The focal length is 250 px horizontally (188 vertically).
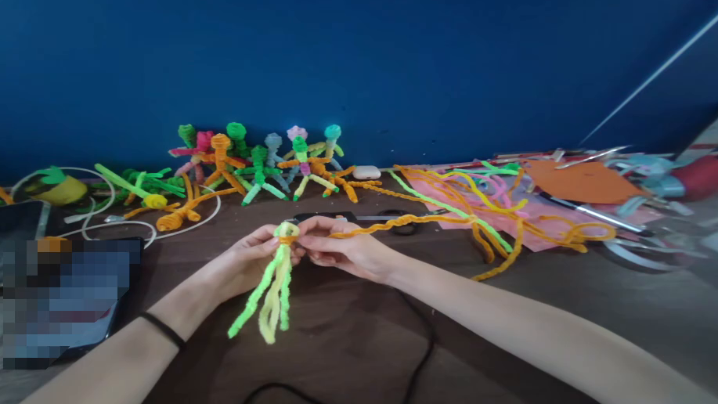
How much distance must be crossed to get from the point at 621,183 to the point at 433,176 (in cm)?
32.2

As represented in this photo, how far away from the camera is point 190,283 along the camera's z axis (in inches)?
8.38

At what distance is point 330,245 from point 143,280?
22.9 centimetres

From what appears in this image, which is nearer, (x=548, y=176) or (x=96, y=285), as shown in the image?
(x=96, y=285)

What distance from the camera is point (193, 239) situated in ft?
1.008

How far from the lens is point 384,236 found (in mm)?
372

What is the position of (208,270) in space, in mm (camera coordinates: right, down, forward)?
(-149, 91, 221)

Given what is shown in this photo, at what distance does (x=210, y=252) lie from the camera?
0.965 feet

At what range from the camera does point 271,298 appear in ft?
0.643

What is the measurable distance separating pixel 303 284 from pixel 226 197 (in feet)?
0.770

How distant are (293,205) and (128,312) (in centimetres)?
26.9

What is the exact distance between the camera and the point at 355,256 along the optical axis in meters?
0.241

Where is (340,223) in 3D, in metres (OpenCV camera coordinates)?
(-0.022, 0.032, 0.273)

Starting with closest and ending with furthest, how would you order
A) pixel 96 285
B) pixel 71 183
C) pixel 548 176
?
pixel 96 285 → pixel 71 183 → pixel 548 176

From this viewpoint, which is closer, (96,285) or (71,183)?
(96,285)

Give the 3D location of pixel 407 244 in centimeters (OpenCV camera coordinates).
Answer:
(6.6, 8.1, 37.4)

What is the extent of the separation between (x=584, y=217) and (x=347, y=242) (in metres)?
0.425

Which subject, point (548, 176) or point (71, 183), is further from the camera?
point (548, 176)

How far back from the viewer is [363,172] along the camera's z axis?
48.8cm

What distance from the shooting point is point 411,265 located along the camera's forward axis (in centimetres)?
25.8

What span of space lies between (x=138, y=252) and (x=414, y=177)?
47.6cm

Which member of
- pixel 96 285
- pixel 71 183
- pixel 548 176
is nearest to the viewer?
pixel 96 285

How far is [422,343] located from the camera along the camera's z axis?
25.3 centimetres
